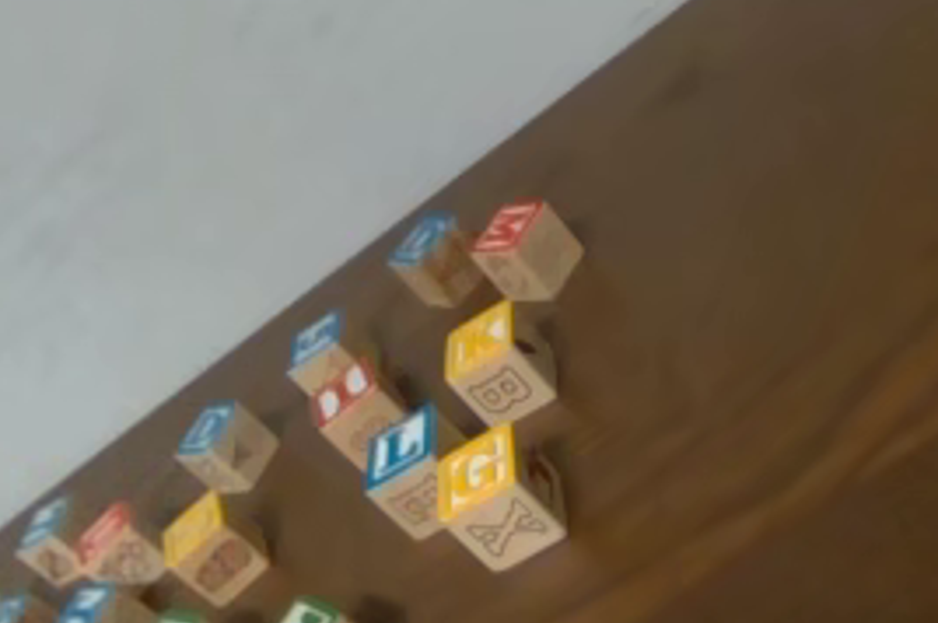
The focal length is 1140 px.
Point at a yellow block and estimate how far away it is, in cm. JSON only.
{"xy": [477, 474], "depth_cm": 36.2}
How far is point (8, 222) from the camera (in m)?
0.607
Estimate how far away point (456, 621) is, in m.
0.366
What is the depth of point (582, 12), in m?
0.584
